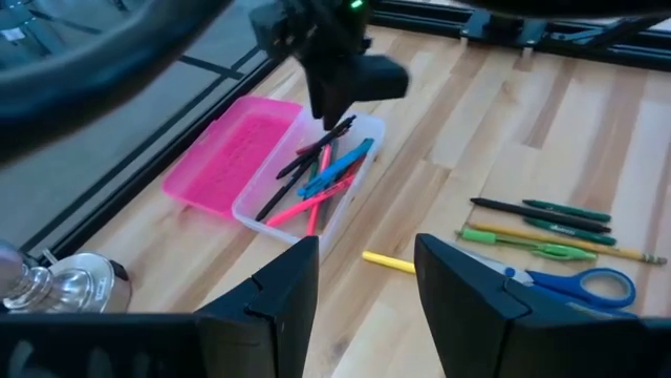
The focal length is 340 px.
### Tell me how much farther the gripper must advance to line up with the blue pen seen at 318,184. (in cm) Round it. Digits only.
33

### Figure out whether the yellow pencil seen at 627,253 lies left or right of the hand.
right

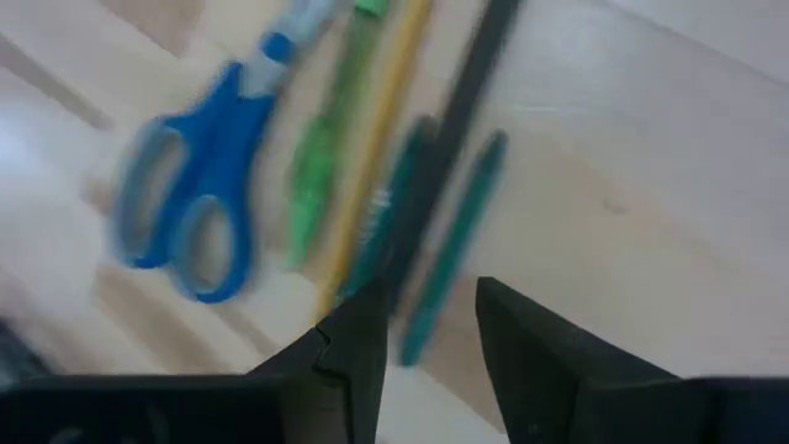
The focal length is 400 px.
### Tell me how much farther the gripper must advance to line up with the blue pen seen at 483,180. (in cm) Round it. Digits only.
4

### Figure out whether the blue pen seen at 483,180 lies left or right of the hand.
right

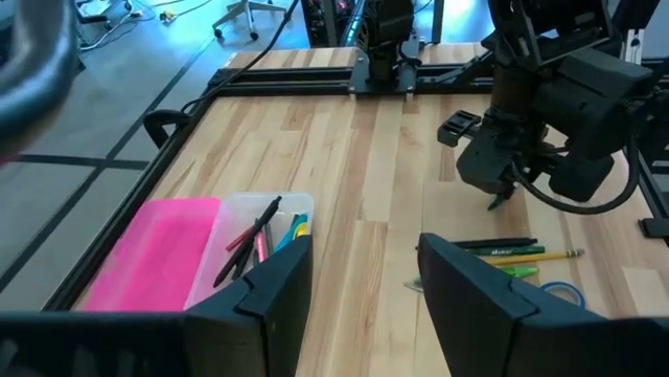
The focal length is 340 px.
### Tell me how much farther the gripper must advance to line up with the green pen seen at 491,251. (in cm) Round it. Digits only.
26

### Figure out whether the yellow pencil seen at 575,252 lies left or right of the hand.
right

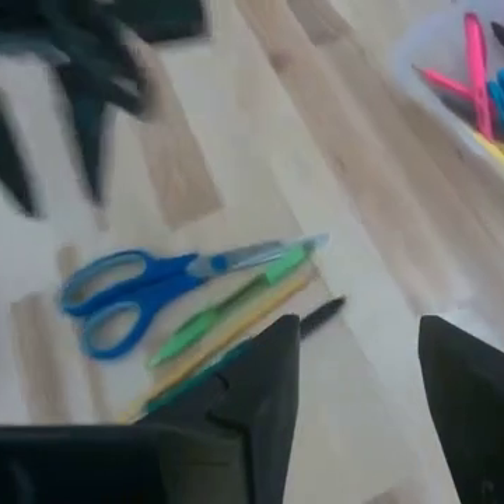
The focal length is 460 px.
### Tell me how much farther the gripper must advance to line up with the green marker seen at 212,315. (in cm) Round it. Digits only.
19

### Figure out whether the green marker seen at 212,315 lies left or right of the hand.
left

